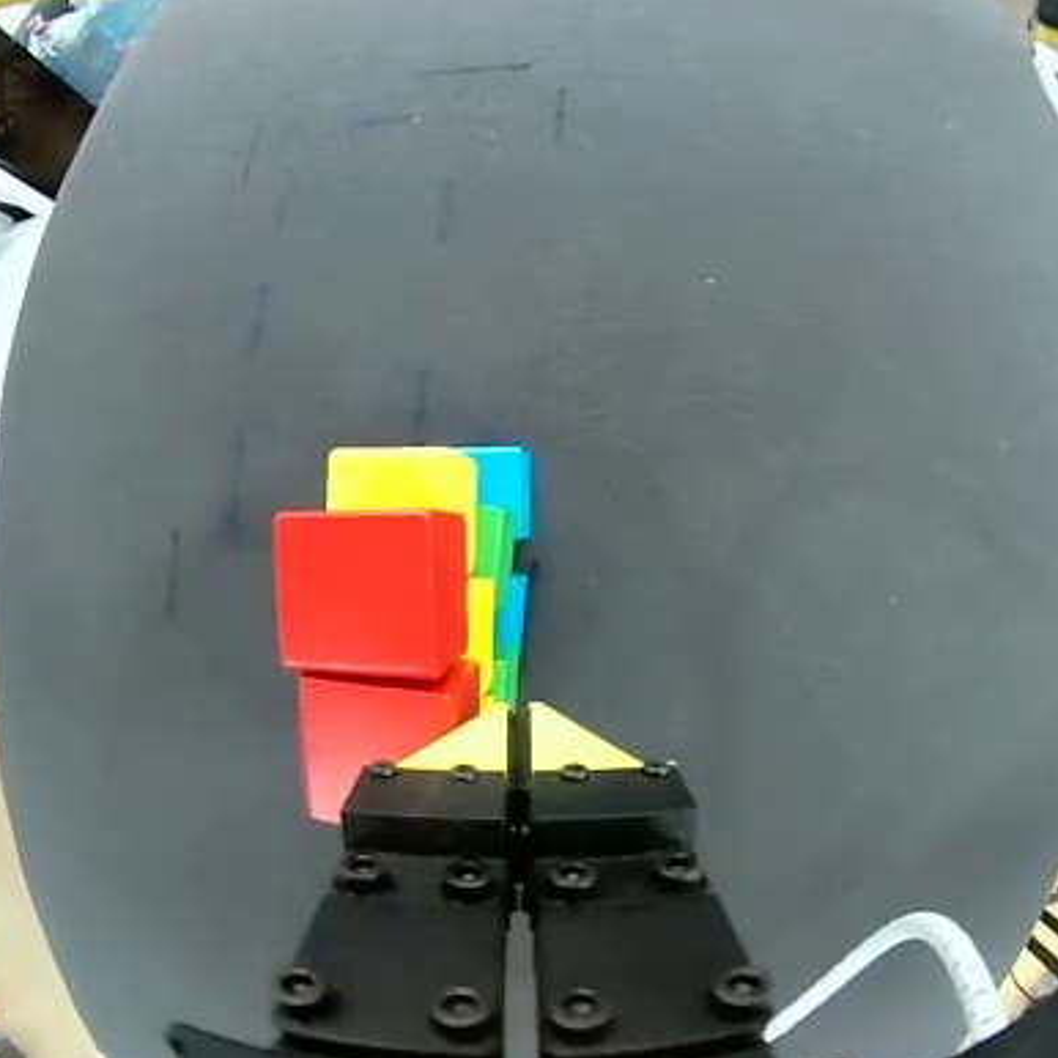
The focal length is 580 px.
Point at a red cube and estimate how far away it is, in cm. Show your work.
Location: (371, 582)
Edges: (371, 513), (371, 675)
Span in pixels = 675 - 513 = 162 px
Actual span ~ 3.0 cm
Distance from the camera = focal length * actual span / span in pixels = 580 * 3.0 / 162 = 10.7 cm
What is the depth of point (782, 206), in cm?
21.3
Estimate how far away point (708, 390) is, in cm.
21.1
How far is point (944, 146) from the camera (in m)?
0.204
